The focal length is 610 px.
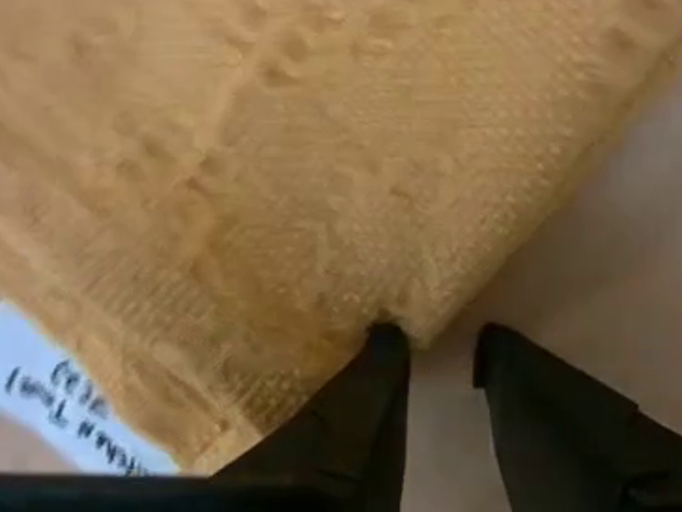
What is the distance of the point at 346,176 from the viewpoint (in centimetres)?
10.0

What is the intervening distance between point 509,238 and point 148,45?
6.8 cm

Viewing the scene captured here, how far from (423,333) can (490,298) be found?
0.013 m

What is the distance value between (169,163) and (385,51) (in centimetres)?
4.1

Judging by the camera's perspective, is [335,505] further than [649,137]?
No

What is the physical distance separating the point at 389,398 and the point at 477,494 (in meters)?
0.045

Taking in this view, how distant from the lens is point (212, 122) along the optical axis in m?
0.103

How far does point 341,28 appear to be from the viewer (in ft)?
0.317

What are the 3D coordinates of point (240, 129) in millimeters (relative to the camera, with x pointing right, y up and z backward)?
(-17, 21, -102)

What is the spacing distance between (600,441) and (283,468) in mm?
34

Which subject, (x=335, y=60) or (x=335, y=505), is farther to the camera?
(x=335, y=60)

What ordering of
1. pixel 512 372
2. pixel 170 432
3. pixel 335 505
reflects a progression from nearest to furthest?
pixel 335 505
pixel 512 372
pixel 170 432

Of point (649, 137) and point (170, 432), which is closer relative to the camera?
point (649, 137)

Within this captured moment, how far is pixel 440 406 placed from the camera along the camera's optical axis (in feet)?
0.348

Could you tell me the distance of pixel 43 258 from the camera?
0.362 feet

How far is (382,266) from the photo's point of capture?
0.102 m

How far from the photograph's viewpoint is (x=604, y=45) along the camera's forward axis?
8.7 cm

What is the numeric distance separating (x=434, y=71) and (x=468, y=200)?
0.069 feet

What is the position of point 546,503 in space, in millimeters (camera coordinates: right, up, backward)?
(26, -31, -73)

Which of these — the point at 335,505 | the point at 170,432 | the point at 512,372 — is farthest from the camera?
the point at 170,432

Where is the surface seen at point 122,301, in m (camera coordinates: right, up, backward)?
(-0.038, -0.008, -0.109)

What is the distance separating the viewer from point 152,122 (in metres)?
0.105

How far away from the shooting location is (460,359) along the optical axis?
0.339 feet
